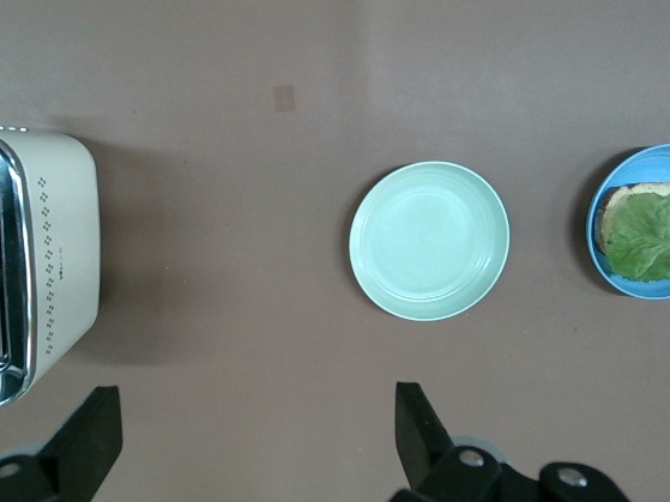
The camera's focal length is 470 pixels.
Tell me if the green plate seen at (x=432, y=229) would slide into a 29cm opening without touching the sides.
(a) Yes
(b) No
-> (a)
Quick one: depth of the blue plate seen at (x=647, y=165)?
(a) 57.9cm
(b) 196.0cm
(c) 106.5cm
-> (a)
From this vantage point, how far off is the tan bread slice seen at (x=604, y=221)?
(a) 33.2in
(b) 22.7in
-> (b)
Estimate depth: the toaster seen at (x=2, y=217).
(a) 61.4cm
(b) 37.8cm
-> (b)
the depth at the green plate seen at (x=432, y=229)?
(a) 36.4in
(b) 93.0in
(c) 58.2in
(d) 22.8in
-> (d)
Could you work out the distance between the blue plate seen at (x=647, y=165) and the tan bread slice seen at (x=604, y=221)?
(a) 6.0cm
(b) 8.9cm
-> (b)
